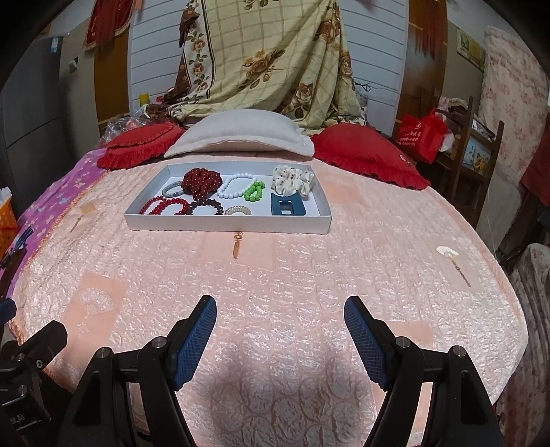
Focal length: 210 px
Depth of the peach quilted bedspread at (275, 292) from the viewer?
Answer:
9.4 inches
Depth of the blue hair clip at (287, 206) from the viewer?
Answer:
13.5 inches
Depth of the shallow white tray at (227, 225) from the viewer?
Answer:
12.1 inches
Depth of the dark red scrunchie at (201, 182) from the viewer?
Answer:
14.6 inches
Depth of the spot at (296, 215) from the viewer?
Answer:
11.8 inches
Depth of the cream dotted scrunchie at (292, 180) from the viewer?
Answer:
15.7 inches
